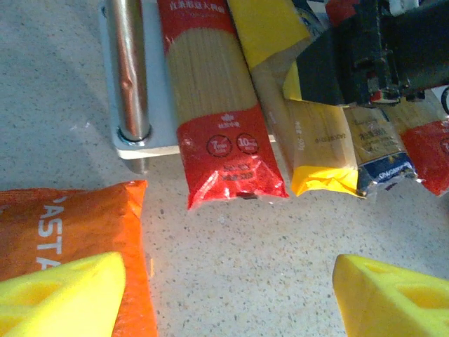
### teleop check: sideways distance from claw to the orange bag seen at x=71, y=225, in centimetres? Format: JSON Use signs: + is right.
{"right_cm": -12.4}

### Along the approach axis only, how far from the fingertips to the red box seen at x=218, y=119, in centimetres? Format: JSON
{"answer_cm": 16.0}

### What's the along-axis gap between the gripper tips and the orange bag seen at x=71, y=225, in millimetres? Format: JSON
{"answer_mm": 101}

